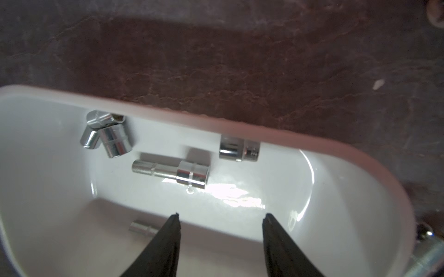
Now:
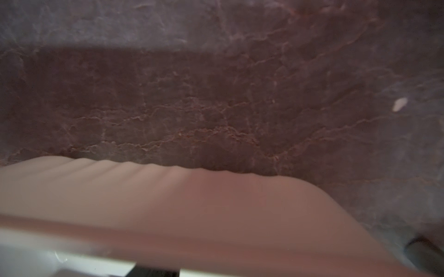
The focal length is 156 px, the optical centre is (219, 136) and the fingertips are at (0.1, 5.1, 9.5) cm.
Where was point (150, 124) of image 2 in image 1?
[187, 83]
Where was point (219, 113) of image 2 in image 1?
[241, 79]
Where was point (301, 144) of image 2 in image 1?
[300, 109]
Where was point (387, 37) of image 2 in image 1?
[372, 32]
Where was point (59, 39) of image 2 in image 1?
[130, 11]
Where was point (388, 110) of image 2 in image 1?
[369, 88]
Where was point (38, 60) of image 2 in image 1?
[111, 26]
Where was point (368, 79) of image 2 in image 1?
[356, 63]
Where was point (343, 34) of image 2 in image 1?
[340, 26]
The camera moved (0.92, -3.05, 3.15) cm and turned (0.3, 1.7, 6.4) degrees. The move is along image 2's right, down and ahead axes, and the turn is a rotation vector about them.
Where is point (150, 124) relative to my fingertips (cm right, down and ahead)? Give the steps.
Match in image 1: (187, 83)
Lens distortion: small, but non-square pixels can throw off triangulation
Depth ≈ 10.0 cm
Right of the camera = (x - centre x) * depth / focal length = (150 - 219) * 10.0 / 156 = -4.4 cm
Down from the camera = (y - centre y) * depth / focal length = (124 - 136) * 10.0 / 156 = -0.8 cm
From the fingertips = (right, down, depth) - fingertips = (-4.4, -0.8, 10.0) - (0.1, 5.1, 9.5) = (-4.5, -5.9, 0.5) cm
Between the fingers? no
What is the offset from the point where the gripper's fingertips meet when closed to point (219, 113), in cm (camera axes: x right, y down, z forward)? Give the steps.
Match in image 1: (241, 79)
Lens distortion: small, but non-square pixels can throw off triangulation
Depth ≈ 9.4 cm
Right of the camera = (x - centre x) * depth / focal length = (219 - 219) * 9.4 / 156 = 0.0 cm
Down from the camera = (y - centre y) * depth / focal length = (113 - 136) * 9.4 / 156 = -1.4 cm
From the fingertips = (right, down, depth) - fingertips = (0.0, -1.4, 9.4) - (0.1, 5.1, 9.5) = (-0.1, -6.5, -0.1) cm
Between the fingers? no
